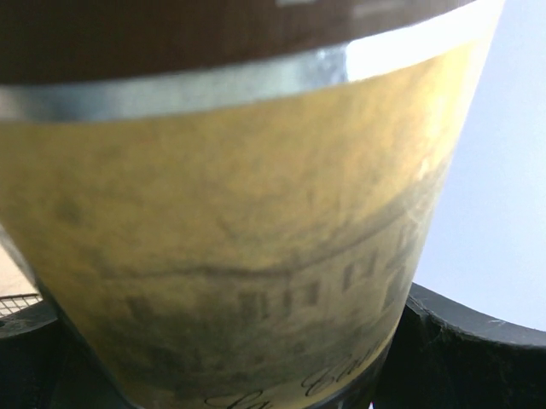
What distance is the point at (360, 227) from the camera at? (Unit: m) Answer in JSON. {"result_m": 0.061}
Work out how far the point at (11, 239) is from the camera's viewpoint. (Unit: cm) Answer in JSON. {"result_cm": 5.8}
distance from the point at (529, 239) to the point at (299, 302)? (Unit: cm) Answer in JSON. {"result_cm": 64.6}
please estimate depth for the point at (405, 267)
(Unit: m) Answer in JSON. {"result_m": 0.077}
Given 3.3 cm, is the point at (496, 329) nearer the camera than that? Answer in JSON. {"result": false}
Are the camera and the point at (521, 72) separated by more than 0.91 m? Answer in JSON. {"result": false}
